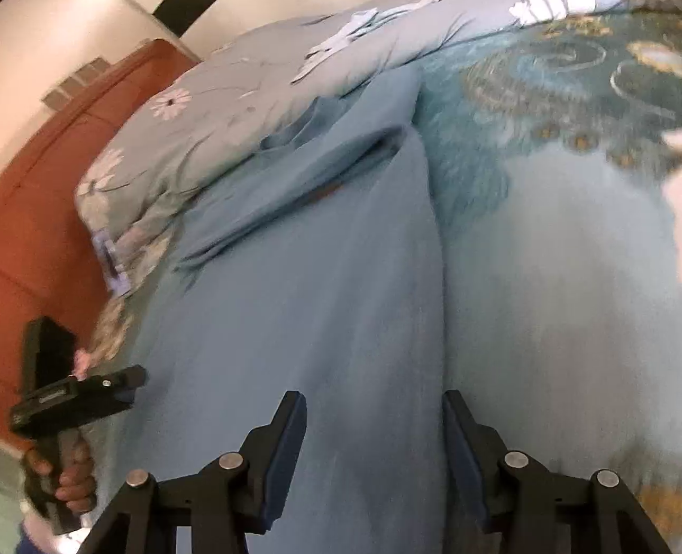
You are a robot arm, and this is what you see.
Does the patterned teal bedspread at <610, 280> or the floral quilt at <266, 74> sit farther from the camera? floral quilt
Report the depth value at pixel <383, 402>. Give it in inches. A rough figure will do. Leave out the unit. 5
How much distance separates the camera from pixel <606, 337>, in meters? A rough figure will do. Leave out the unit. 0.09
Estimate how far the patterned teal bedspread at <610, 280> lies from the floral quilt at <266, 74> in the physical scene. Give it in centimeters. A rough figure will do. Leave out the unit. 109
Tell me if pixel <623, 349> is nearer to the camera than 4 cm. No.
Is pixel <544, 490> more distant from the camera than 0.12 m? No.
